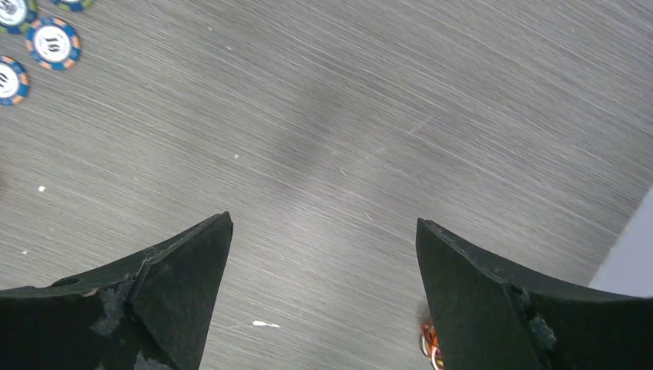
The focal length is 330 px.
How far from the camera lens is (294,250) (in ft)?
1.031

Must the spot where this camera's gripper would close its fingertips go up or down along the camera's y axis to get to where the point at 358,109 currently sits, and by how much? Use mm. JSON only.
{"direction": "up", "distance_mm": 85}

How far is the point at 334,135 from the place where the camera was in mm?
299

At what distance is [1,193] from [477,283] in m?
0.384

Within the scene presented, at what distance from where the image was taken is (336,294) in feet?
1.064

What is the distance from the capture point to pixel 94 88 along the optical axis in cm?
28.0

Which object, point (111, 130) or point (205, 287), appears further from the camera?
point (111, 130)

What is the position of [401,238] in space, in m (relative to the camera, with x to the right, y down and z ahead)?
(0.070, 0.050, 0.319)

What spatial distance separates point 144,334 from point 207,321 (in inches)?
1.85

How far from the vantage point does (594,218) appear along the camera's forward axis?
1.071 feet

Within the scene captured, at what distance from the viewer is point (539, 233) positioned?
0.326 meters

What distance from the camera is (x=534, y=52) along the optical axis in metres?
0.296

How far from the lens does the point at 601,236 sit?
0.330 meters

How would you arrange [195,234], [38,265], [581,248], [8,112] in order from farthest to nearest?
1. [581,248]
2. [38,265]
3. [8,112]
4. [195,234]

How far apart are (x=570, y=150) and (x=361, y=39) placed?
223mm

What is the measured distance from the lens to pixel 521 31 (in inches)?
11.49

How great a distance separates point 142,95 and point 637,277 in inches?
19.17

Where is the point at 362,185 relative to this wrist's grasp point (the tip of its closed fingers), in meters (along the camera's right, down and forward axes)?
(0.034, -0.018, 0.158)

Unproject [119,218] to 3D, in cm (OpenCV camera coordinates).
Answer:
(-18.9, 2.9, 30.0)

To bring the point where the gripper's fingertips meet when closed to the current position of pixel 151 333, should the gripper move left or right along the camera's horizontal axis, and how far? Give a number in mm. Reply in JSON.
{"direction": "left", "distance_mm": 42}

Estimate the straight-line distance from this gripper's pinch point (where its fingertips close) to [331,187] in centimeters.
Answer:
15.8

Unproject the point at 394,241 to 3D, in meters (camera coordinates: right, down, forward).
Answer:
(0.063, 0.053, 0.319)

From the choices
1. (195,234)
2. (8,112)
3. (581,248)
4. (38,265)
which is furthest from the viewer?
(581,248)

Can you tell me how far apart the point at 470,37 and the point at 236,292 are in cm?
31.7

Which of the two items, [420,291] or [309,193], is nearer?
[309,193]

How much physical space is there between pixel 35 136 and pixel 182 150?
124 mm

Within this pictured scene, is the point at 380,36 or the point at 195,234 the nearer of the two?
the point at 195,234
